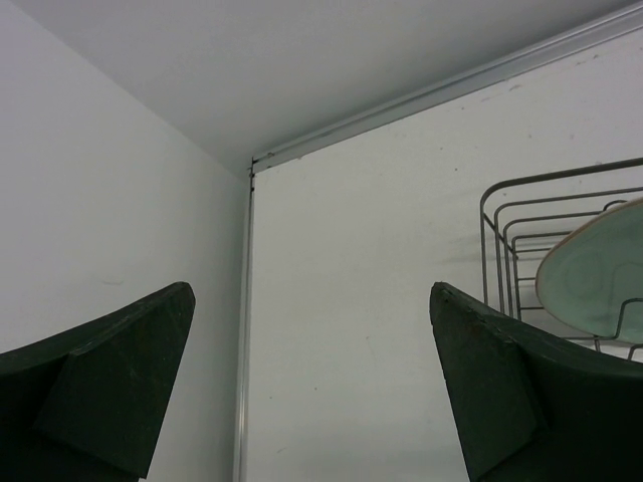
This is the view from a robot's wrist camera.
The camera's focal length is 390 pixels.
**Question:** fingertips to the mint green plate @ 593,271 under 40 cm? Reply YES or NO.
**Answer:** YES

